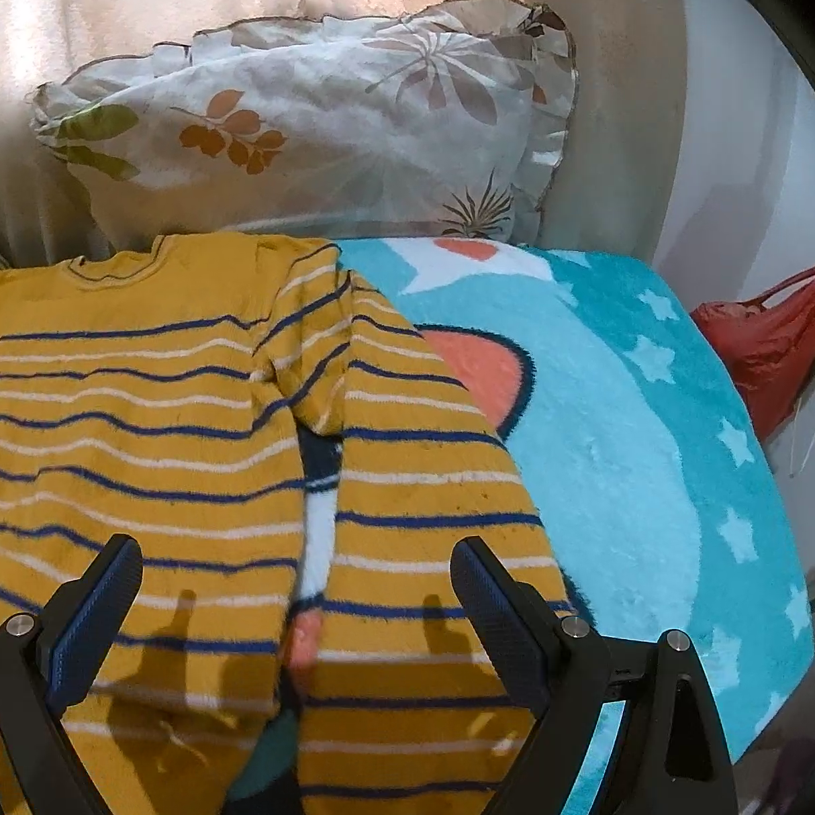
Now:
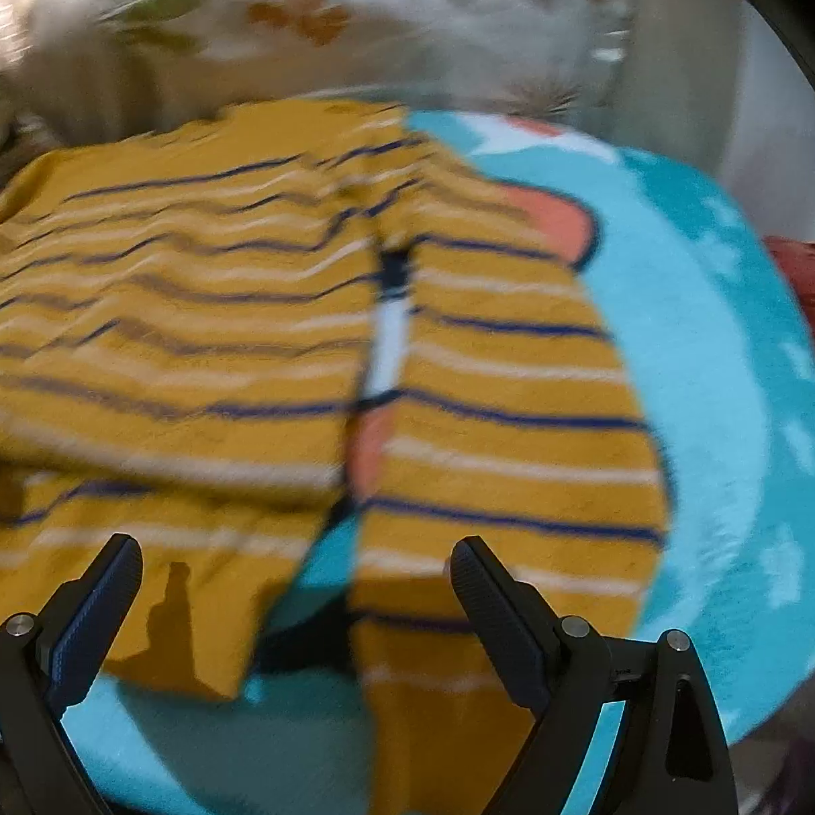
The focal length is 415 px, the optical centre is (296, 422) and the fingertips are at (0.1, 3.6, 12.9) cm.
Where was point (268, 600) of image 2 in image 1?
[226, 783]
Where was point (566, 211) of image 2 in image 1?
[494, 356]
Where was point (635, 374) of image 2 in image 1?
[559, 535]
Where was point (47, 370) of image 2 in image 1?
out of view
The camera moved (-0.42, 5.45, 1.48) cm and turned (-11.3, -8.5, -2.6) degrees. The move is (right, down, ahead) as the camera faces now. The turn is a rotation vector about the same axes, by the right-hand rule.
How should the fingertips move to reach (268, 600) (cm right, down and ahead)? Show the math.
Match in image 1: (226, 783)
Lens distortion: too large to triangulate
Depth: about 13.6 cm
Right of the camera: about -1.0 cm
Down from the camera: about 6.3 cm
Offset = (right, down, depth) - fingertips = (-1.0, 6.3, 13.6) - (0.1, 3.6, 12.9) = (-1.1, 2.7, 0.7) cm
Would the fingertips close on that exact spot? no
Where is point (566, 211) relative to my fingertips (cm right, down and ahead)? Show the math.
Match in image 1: (494, 356)
Lens distortion: too large to triangulate
Depth: about 20.3 cm
Right of the camera: about 17.9 cm
Down from the camera: about -13.9 cm
Offset = (right, down, depth) - fingertips = (17.9, -13.9, 20.3) - (0.1, 3.6, 12.9) = (17.8, -17.5, 7.4) cm
Would the fingertips close on that exact spot? no
